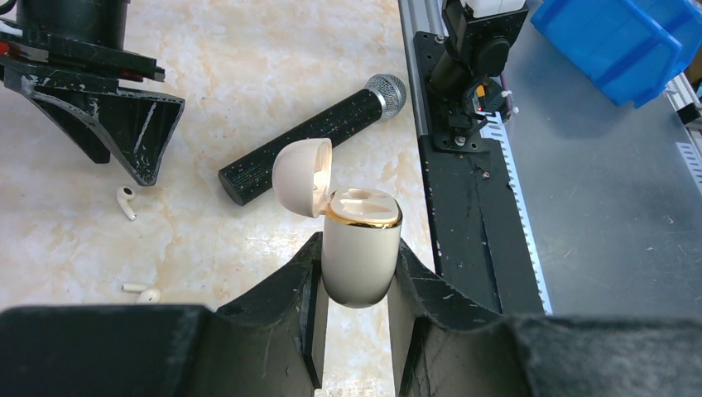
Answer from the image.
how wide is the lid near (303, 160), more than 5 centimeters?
nope
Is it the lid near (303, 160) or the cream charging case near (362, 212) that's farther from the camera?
lid
